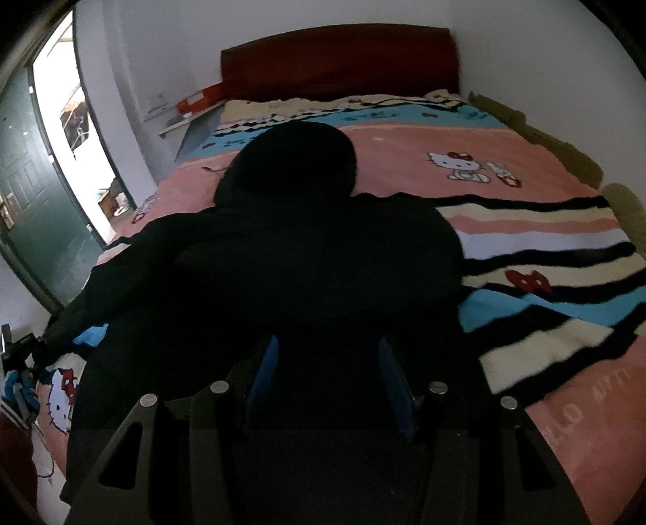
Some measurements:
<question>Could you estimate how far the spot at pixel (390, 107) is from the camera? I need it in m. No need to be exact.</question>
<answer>Looking through the camera, the spot at pixel (390, 107) is about 0.95 m away.</answer>
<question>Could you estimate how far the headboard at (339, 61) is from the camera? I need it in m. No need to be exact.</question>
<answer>Looking through the camera, the headboard at (339, 61) is about 1.03 m away.</answer>
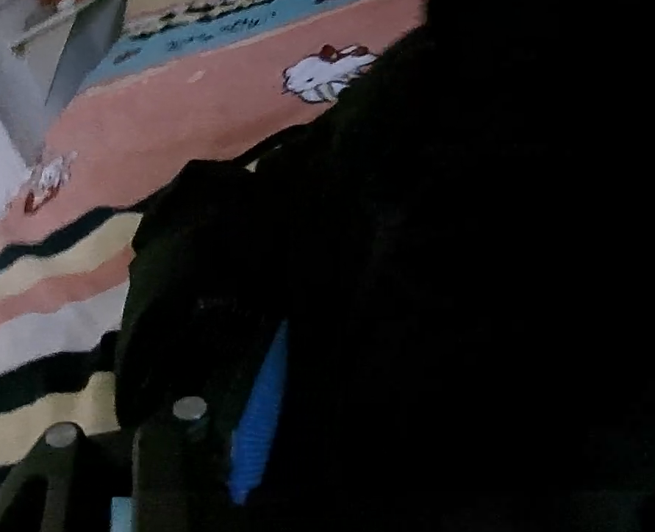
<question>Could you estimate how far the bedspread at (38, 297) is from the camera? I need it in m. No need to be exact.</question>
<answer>Looking through the camera, the bedspread at (38, 297) is about 0.33 m away.</answer>
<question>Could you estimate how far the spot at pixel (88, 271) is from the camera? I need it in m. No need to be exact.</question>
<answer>Looking through the camera, the spot at pixel (88, 271) is about 0.34 m away.</answer>
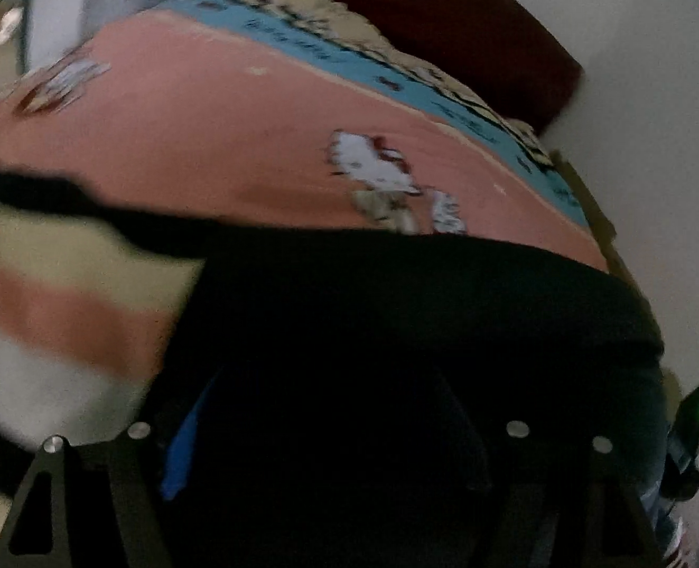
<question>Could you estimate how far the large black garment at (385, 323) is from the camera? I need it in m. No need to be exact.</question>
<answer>Looking through the camera, the large black garment at (385, 323) is about 0.13 m away.</answer>
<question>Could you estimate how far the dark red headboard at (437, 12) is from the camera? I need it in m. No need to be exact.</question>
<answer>Looking through the camera, the dark red headboard at (437, 12) is about 0.87 m away.</answer>
